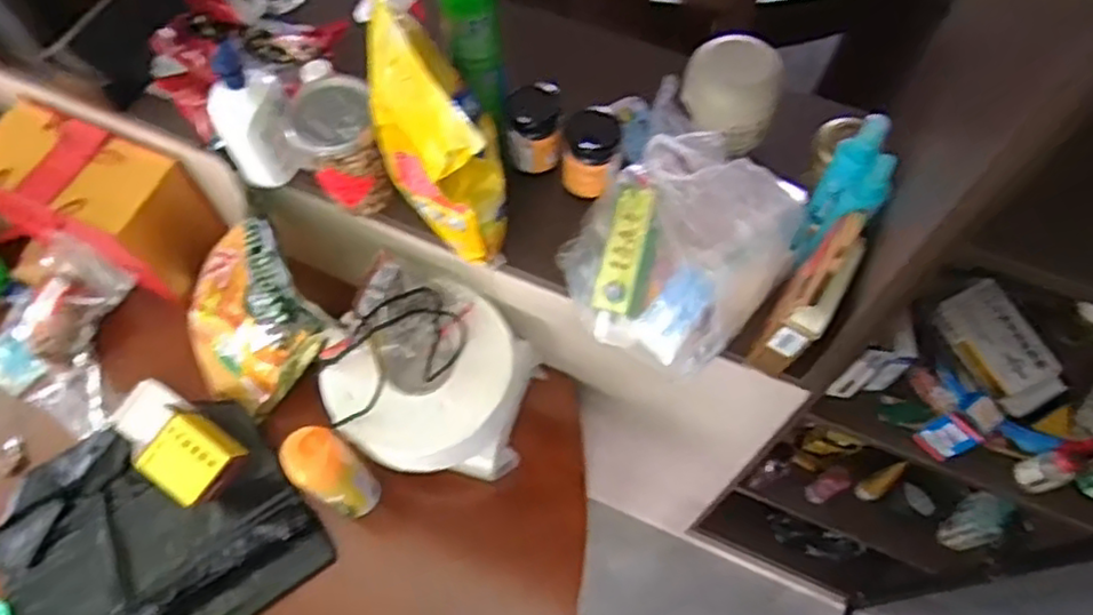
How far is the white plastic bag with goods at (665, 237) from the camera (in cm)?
78.5
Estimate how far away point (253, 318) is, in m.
0.94
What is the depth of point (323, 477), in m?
0.84
